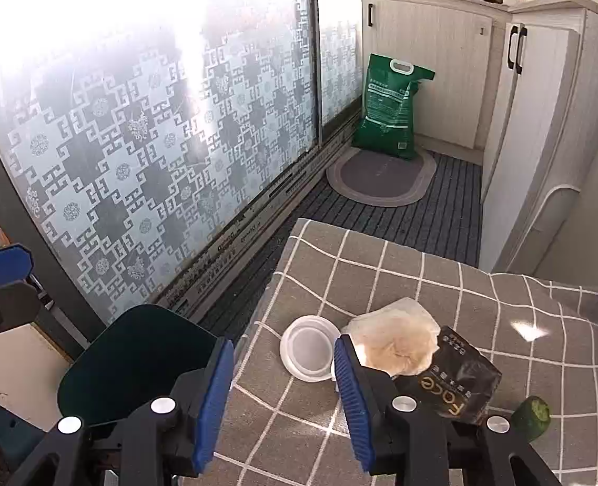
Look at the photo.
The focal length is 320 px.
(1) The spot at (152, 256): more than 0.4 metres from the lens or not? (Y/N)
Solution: Y
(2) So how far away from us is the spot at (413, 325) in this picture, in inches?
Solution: The camera is 6.9 inches from the spot at (413, 325).
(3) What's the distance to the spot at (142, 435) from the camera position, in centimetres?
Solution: It's about 6.1 centimetres away.
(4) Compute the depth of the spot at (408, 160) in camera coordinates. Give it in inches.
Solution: I'd estimate 50.2 inches.
